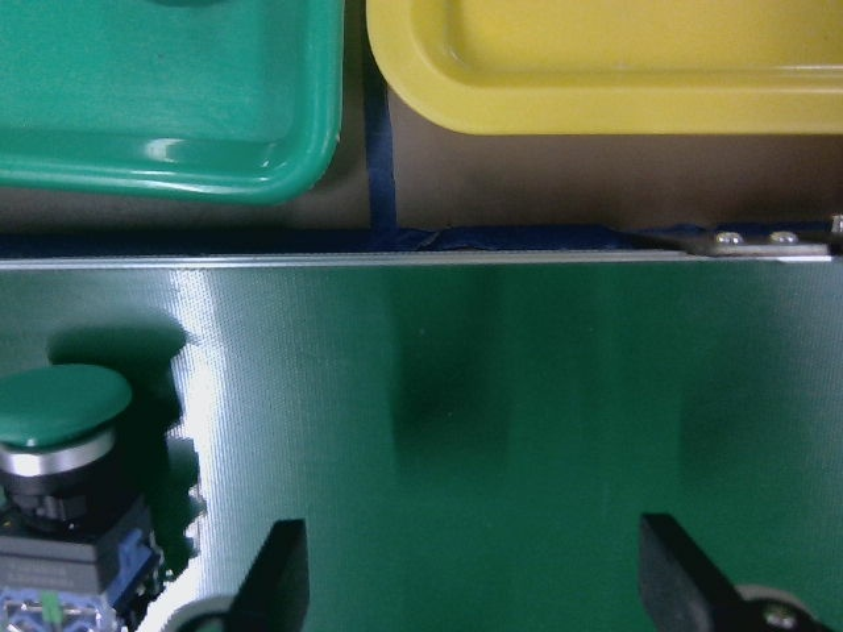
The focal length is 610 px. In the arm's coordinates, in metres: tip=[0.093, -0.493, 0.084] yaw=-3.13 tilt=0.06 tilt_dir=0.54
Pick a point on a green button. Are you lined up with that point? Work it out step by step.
Green button: pixel (50, 404)
Spot straight below the gripper: (467, 501)
Gap right in the image ≈ -0.111 m
Gap up in the image ≈ 0.036 m
Image right, in the arm's axes = (cos(yaw), sin(yaw)) = (cos(-3.13), sin(-3.13)) = (-1.000, -0.012)
Image up, in the arm's axes = (-sin(yaw), cos(yaw)) = (0.012, -1.000)
Move = gap right * image right + gap up * image up = -0.111 * (-1.000, -0.012) + 0.036 * (0.012, -1.000) = (0.111, -0.035) m
Goal = tip + move = (0.093, -0.493) + (0.111, -0.035) = (0.204, -0.528) m
Length of the move = sqrt(0.111^2 + (-0.035)^2) = 0.116 m
Lined up (within 0.02 m)? 0.116 >= 0.02, so no
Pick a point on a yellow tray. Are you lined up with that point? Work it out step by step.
Yellow tray: pixel (484, 66)
Spot straight below the gripper: (467, 501)
Gap right in the image ≈ 0.008 m
Gap up in the image ≈ 0.136 m
Image right, in the arm's axes = (cos(yaw), sin(yaw)) = (cos(-3.13), sin(-3.13)) = (-1.000, -0.012)
Image up, in the arm's axes = (-sin(yaw), cos(yaw)) = (0.012, -1.000)
Move = gap right * image right + gap up * image up = 0.008 * (-1.000, -0.012) + 0.136 * (0.012, -1.000) = (-0.006, -0.136) m
Goal = tip + move = (0.093, -0.493) + (-0.006, -0.136) = (0.087, -0.629) m
Length of the move = sqrt((-0.006)^2 + (-0.136)^2) = 0.136 m
Lined up (within 0.02 m)? 0.136 >= 0.02, so no
